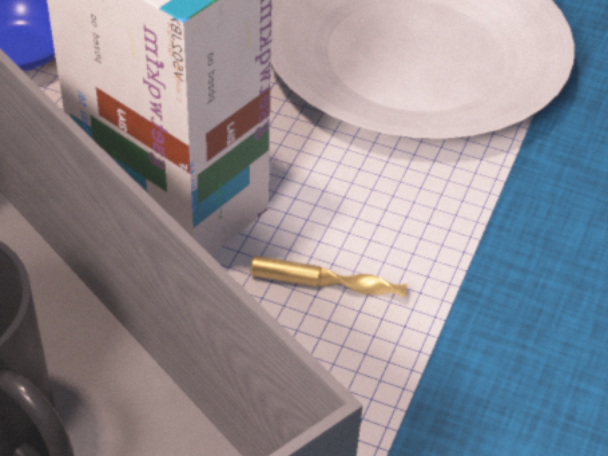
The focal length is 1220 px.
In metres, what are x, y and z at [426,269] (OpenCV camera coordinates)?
(0.068, 0.023, 0.673)

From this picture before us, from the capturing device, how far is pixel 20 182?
660 millimetres

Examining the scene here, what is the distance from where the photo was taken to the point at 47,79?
772 mm

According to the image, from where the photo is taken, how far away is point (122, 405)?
600 millimetres

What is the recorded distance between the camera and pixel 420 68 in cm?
78.6

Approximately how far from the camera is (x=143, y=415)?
59.6 cm

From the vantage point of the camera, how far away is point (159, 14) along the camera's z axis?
1.820 feet

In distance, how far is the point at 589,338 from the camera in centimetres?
64.5

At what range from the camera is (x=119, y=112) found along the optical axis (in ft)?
2.058

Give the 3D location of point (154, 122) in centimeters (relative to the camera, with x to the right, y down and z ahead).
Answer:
(-7.5, -5.3, 61.0)
